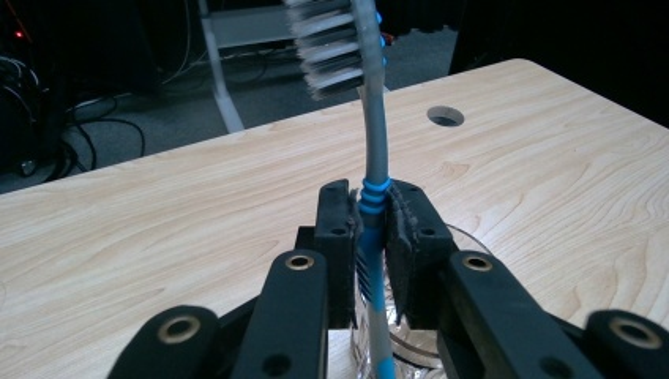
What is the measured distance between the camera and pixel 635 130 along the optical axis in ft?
1.498

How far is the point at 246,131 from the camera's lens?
1.386 feet

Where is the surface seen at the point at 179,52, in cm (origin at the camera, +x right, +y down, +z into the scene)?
(-79.9, -70.2, 174.6)

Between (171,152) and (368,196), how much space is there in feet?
1.161

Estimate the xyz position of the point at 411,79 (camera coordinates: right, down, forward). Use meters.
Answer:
(0.430, -0.623, 1.933)

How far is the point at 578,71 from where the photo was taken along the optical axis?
951 millimetres

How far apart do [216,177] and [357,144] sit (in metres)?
0.165

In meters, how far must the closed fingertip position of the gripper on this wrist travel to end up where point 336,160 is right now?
0.281

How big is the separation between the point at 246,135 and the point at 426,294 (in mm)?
373

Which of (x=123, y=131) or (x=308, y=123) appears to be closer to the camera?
(x=308, y=123)

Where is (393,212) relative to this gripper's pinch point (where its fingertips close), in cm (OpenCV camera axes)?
(0.6, -0.1, -2.0)

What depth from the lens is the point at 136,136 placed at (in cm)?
148.4

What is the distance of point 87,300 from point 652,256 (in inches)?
19.13

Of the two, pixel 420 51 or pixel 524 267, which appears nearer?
pixel 524 267

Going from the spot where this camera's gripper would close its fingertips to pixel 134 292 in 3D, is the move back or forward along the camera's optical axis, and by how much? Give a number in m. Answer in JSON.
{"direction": "forward", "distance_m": 0.156}

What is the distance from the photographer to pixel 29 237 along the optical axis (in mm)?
301

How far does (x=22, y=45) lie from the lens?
1366mm

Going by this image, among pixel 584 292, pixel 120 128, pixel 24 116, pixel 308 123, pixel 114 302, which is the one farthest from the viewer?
pixel 120 128

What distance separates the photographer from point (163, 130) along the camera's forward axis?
1.523m

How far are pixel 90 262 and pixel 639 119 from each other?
2.234 ft

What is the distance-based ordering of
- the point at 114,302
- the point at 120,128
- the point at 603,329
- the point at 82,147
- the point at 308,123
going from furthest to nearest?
the point at 120,128
the point at 82,147
the point at 308,123
the point at 114,302
the point at 603,329

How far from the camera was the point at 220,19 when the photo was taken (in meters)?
1.425

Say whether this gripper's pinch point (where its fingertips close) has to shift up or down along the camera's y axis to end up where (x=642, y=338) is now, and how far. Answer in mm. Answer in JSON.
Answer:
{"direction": "down", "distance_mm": 17}

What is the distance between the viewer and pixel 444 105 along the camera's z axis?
1.580 feet

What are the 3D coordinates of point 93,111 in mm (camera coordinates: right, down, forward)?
(-1140, -372, 1606)

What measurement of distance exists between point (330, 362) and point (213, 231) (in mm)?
156

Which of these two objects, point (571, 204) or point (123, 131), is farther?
point (123, 131)
